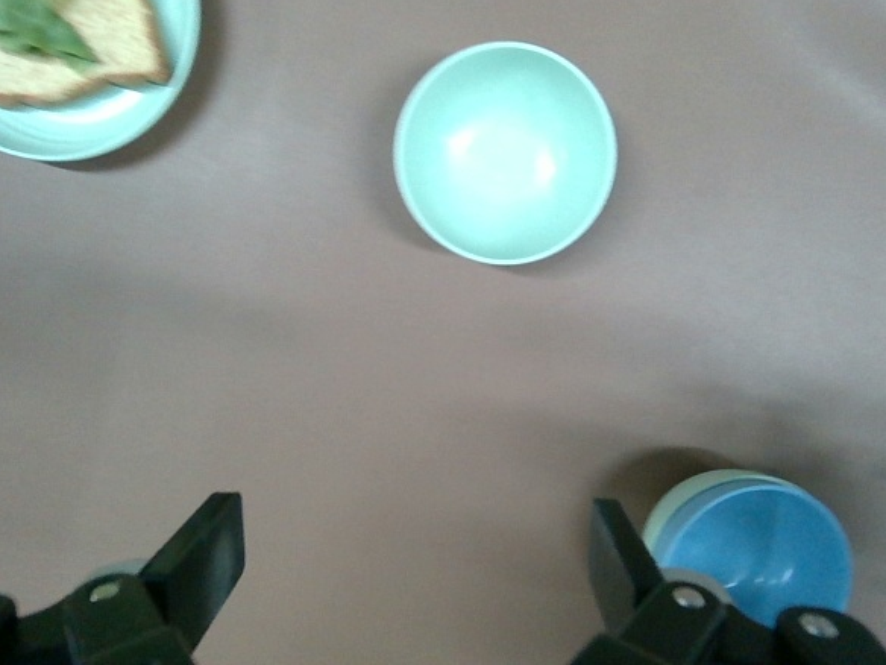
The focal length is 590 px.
Q: How far should the hand move laterally to line up with the green bowl at pixel <504, 152> (cm)? Return JSON. Use signs: + is right.
A: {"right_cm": 4.5}
Q: I'd like to know the vertical offset, gripper frame, from my fingers' line to the green bowl at pixel <504, 152>. I need it in cm. Return JSON. Use signs: + is up.
A: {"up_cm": 14.7}
Q: How far does the hand need to go straight ahead to be even with the blue bowl at pixel <754, 532> (cm)? Return JSON.
A: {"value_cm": 25.4}
Q: Which direction, left or right, aligns the end effector with the blue bowl at pixel <754, 532>? Return JSON.
A: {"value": "right"}
